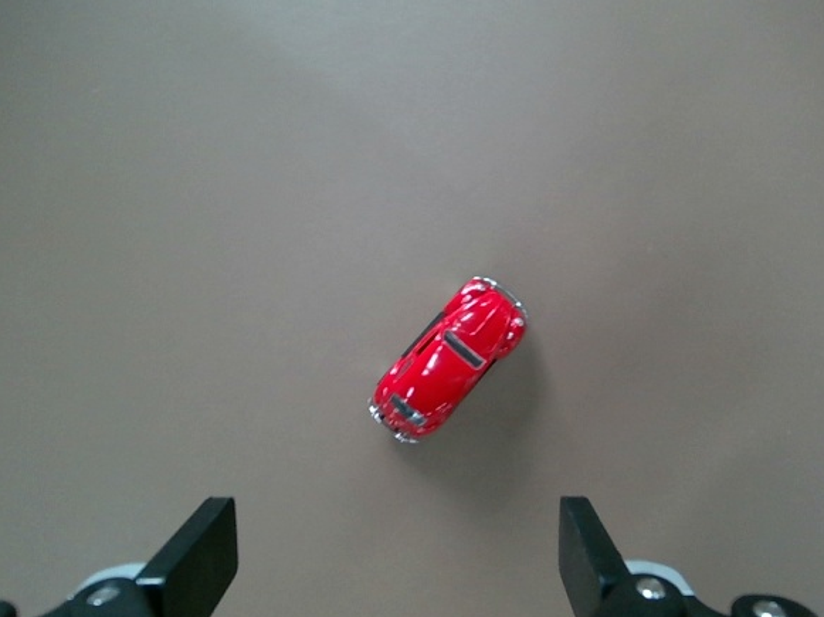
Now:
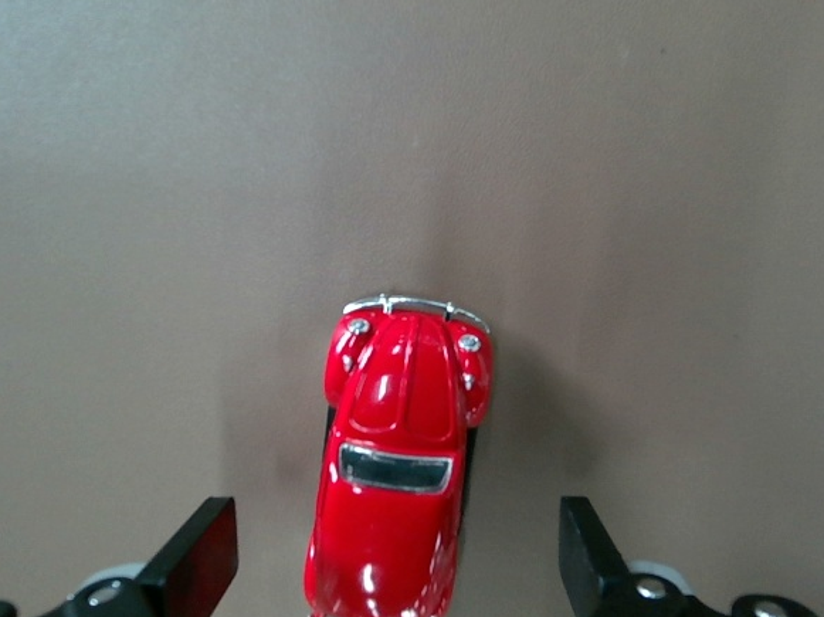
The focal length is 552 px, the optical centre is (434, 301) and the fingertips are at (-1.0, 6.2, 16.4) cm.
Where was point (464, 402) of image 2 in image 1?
[502, 343]
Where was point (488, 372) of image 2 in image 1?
[518, 339]
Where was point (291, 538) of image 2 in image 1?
[378, 364]
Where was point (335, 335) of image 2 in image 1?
[464, 285]
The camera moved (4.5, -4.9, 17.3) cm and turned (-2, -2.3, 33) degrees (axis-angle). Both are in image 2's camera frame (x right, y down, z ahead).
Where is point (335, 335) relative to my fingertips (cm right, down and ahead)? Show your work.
Same point in image 1: (464, 285)
Lens distortion: small
With the camera's turn undone = (464, 285) rotated by (2, 2.3, -33) degrees = (466, 247)
Shift in x = 466 − 335 = 131 px
Pixels from centre = 466 − 434 = 32 px
Depth = (focal length × move right − pixels from centre × move ahead) / shift = (552 × 4.5 − 32 × 17.3) / 131 = (2484 − 553.6) / 131 = 1930.4 / 131 = 14.7 cm
Right of the camera = (x − centre x) × depth / focal length = (335 − 434) × 14.7 / 552 = -2.6 cm
Down from the camera = (y − centre y) × depth / focal length = (335 − 301) × 14.7 / 552 = 0.9 cm
Offset = (right, down, depth) − fingertips = (-2.6, 0.9, 14.7) − (-1.0, 6.2, 16.4) = (-1.6, -5.3, -1.7) cm
If I closed now, would that point be between the fingertips? no
